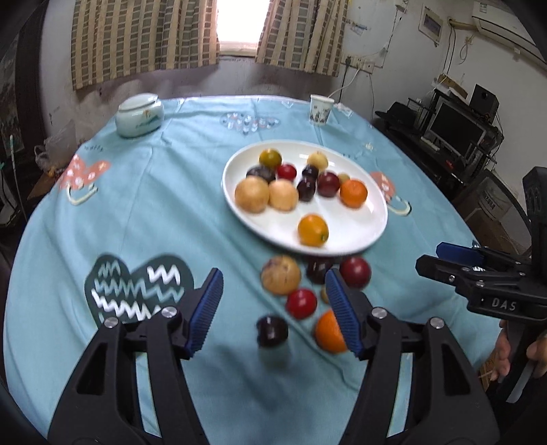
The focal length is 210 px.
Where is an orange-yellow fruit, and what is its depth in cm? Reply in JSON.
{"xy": [313, 230], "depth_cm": 23.7}
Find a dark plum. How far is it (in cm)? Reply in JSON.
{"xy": [272, 331], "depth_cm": 16.9}
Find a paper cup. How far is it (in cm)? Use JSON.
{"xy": [321, 110], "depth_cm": 54.1}
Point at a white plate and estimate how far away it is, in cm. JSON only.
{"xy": [356, 236], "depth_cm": 28.2}
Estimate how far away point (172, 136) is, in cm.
41.9
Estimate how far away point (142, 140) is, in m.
0.400
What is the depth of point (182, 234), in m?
0.249
